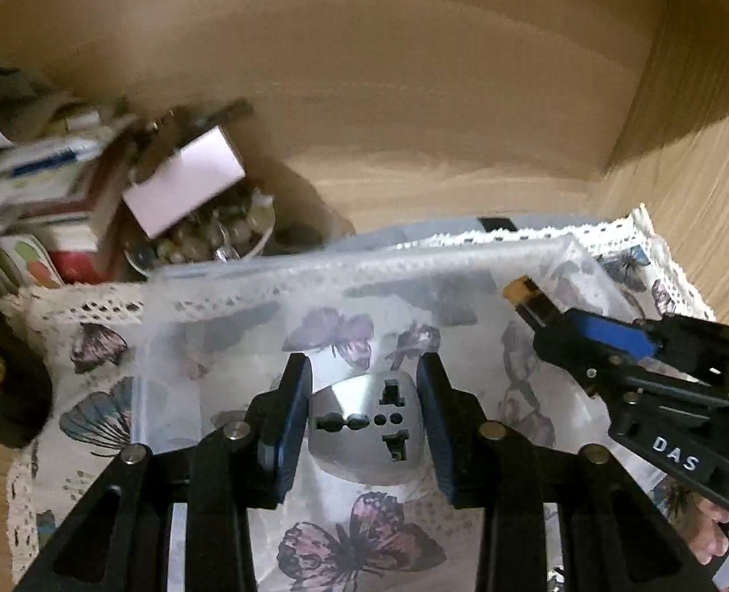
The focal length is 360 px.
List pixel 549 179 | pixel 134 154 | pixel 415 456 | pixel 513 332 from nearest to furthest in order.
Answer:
pixel 415 456 < pixel 134 154 < pixel 513 332 < pixel 549 179

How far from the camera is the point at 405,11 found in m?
0.195

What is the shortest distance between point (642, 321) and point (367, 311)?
17.8 centimetres

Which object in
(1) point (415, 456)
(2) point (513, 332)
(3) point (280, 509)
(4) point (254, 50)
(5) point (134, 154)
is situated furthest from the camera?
(2) point (513, 332)

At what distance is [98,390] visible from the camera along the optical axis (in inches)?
6.31

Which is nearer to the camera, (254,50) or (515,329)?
(254,50)

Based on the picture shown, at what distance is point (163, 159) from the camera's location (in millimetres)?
162

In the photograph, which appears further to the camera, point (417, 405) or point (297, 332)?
point (297, 332)

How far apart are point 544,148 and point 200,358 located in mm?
379

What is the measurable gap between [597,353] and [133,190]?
257 mm

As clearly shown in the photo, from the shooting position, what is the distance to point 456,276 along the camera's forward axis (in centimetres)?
27.8

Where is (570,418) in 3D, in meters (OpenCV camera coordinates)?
(0.140, 0.086, 0.203)

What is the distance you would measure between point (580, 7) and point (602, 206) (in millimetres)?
266

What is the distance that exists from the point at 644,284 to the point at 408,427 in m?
0.377

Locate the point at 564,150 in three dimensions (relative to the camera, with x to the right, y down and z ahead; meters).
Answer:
(0.231, -0.164, 0.335)

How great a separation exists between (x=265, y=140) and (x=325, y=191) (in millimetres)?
73

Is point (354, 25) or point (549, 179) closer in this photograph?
point (354, 25)

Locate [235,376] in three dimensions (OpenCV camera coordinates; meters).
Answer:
(-0.075, 0.048, 0.195)

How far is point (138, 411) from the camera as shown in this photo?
0.102 m

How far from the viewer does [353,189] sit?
1.004 feet

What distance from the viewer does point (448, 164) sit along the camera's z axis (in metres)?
0.314

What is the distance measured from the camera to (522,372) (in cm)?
22.5

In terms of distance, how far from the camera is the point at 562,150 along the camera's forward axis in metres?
0.333
